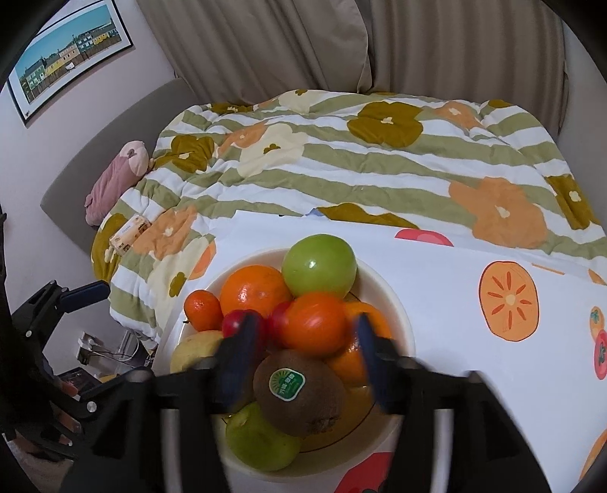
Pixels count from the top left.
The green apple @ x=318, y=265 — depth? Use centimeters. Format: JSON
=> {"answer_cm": 15.1}
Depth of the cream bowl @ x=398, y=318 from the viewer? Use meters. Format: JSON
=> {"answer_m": 0.151}
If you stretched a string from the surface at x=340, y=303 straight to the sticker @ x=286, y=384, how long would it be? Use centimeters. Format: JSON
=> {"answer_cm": 5.7}
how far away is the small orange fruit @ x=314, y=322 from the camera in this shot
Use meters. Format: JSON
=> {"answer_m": 0.121}
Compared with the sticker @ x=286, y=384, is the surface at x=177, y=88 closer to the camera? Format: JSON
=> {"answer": false}
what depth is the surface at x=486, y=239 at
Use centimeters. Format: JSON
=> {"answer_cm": 36.7}
